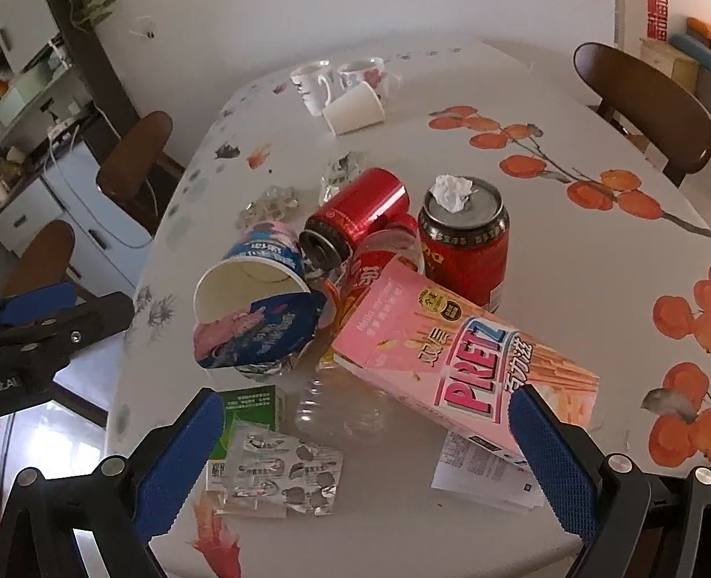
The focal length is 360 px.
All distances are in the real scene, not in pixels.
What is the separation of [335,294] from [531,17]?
1348 millimetres

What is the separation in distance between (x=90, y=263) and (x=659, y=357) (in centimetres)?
183.6

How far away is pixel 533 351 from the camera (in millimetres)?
218

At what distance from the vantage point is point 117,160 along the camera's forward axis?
0.74m

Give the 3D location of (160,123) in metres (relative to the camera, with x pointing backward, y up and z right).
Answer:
(-0.906, 0.522, -0.617)

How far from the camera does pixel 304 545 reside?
211 mm

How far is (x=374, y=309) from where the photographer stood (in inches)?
8.83

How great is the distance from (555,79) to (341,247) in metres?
1.38

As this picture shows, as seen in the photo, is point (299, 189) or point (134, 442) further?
point (299, 189)

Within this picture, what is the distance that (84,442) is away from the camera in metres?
1.15

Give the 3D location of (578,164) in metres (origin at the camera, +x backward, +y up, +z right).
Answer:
(-0.386, 0.168, 0.298)

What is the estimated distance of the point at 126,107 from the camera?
103.5cm

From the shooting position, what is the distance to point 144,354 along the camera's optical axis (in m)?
0.37

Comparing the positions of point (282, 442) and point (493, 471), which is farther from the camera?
point (282, 442)

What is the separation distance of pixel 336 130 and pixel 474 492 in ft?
1.76

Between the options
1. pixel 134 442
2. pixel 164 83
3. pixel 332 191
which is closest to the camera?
pixel 134 442

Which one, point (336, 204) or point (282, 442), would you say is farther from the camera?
point (336, 204)

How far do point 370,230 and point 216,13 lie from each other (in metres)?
1.16

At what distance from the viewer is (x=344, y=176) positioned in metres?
0.45

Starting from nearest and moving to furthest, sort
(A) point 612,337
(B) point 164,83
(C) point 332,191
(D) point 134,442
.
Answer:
(A) point 612,337
(D) point 134,442
(C) point 332,191
(B) point 164,83

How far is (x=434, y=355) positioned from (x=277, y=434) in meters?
0.14

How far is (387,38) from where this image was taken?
3.266 ft

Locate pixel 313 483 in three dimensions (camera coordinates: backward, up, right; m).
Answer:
(-0.232, -0.143, -0.032)
